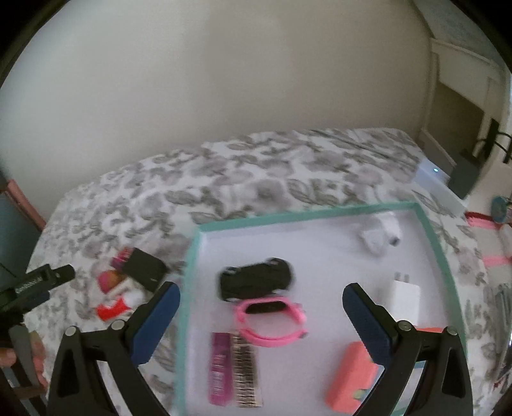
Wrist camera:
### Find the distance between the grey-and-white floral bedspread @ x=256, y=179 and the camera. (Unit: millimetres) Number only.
304

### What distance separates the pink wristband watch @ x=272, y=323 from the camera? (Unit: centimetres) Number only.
17.7

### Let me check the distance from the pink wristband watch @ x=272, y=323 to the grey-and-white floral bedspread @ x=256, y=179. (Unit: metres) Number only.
0.212

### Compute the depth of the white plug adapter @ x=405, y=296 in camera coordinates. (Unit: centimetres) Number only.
13.8

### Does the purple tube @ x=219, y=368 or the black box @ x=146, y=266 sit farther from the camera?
black box

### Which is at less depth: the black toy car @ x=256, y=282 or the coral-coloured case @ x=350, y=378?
coral-coloured case

